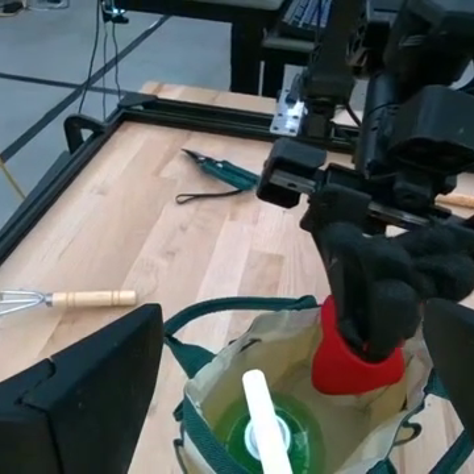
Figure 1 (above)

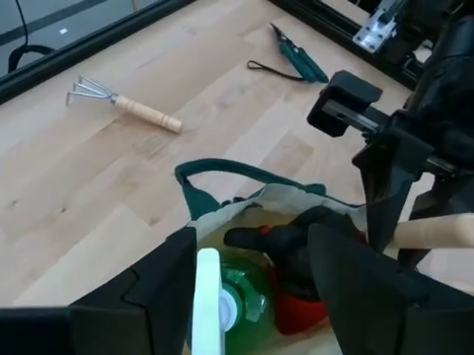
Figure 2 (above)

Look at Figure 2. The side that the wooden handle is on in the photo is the left.
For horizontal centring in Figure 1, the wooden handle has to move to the right.
